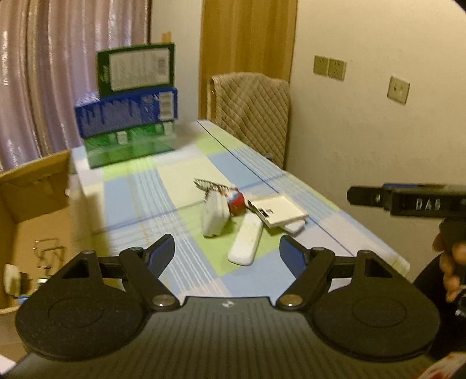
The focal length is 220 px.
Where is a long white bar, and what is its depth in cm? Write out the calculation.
Location: (245, 244)
Edge pixels: (236, 235), (258, 244)
Size in the image = √((258 − 236)² + (244 − 235)²) = 24 px
Physical size ≈ 4.0 cm
Distance from the camera = focal length × physical size / size in the image = 220 × 4.0 / 24 = 36.7 cm
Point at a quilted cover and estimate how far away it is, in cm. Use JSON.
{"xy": [250, 110], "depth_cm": 88.6}
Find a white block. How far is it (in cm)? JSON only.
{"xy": [214, 216], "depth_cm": 34.3}
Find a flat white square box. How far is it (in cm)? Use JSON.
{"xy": [278, 209], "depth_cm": 41.2}
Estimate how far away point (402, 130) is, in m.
0.605
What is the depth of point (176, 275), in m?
0.301
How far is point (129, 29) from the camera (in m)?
1.094
